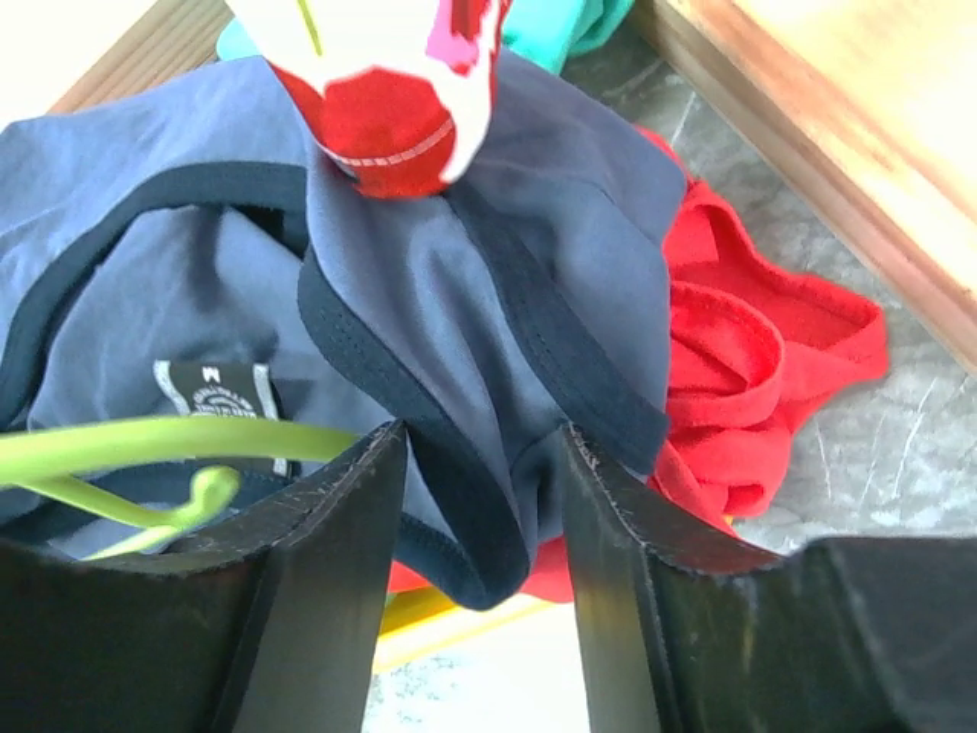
Operator: How far ahead of your fingertips is the red garment located at (771, 339), counting only the way the gripper faces? Reply in plain English.
Robot: The red garment located at (771, 339): 5.2 cm.
Operator: Does the red garment located at (771, 339) lie on the left-hand or right-hand side of the gripper? Reply in plain English.
Robot: Right, as far as I can tell.
